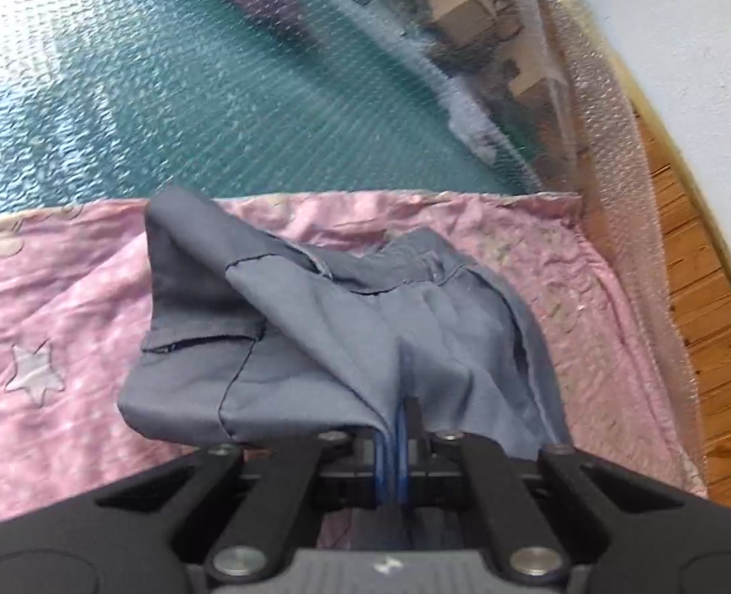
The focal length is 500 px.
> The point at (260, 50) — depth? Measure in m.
The camera is 0.401 meters from the point at (260, 50).
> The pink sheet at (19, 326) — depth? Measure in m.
The camera is 0.177 meters from the pink sheet at (19, 326).
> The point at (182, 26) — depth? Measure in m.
The camera is 0.341 meters from the point at (182, 26).
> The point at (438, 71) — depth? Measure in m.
The camera is 0.569 meters from the point at (438, 71).
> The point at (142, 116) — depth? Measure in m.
The camera is 0.282 meters from the point at (142, 116).
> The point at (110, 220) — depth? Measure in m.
The camera is 0.226 meters from the point at (110, 220).
